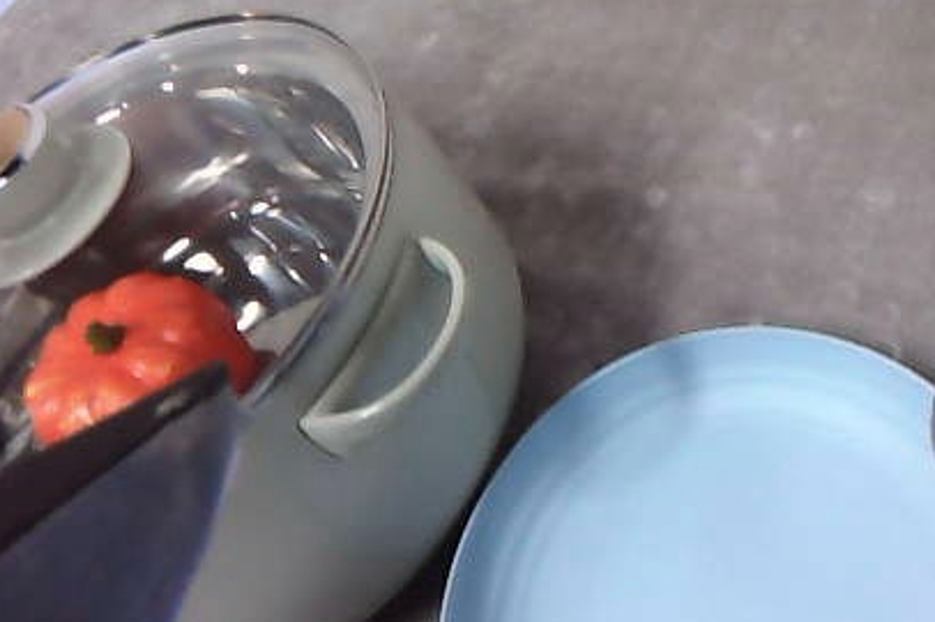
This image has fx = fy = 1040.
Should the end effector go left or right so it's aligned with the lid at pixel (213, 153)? left
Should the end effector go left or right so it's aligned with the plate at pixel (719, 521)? right
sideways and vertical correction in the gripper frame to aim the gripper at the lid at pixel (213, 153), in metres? 0.163 left, 0.077 down
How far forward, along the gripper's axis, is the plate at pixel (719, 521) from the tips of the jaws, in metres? 0.189
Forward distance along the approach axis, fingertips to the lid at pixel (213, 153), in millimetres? 315
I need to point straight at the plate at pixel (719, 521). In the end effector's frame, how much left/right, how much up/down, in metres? 0.048 right, 0.173 down
